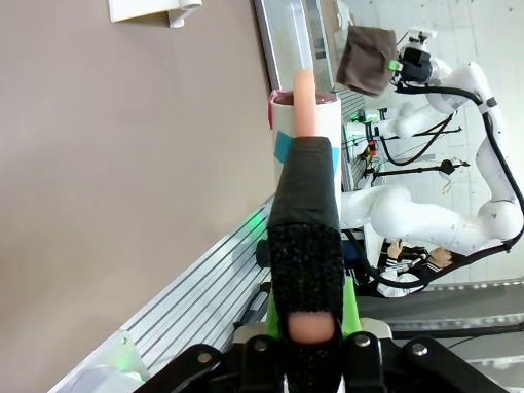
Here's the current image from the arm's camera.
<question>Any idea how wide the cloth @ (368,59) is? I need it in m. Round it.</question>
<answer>0.11 m</answer>
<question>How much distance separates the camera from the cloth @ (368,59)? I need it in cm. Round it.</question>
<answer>80 cm</answer>
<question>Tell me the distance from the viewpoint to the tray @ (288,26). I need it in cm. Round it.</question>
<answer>92 cm</answer>
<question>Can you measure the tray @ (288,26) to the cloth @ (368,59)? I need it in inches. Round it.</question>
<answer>10 in</answer>
